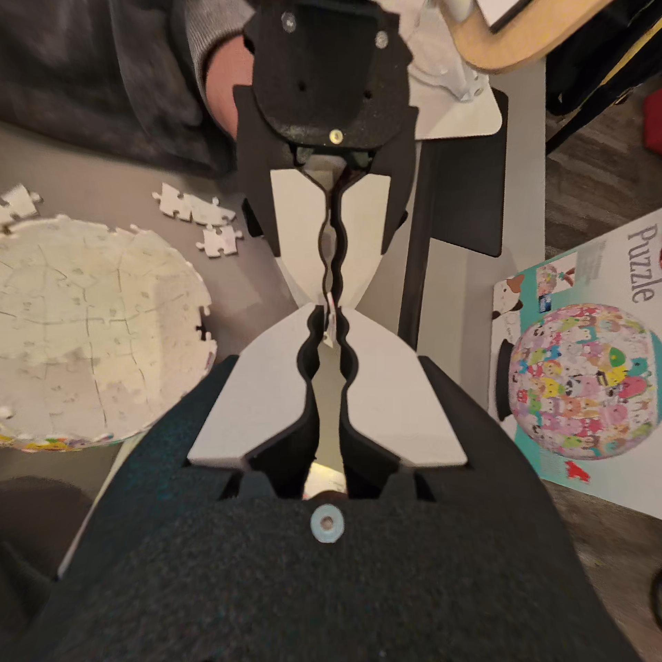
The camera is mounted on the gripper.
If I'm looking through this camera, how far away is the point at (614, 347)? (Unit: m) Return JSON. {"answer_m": 0.193}
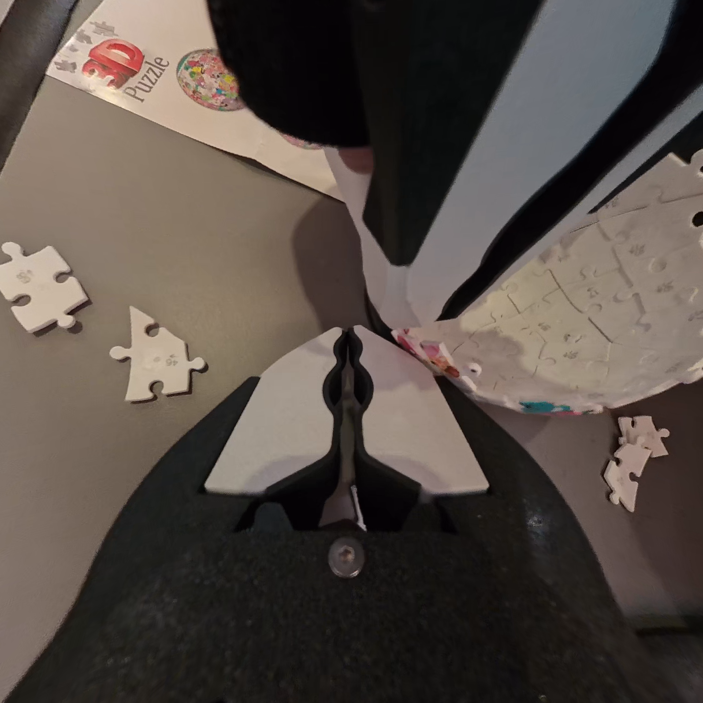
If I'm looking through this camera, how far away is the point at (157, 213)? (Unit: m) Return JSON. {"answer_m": 0.145}
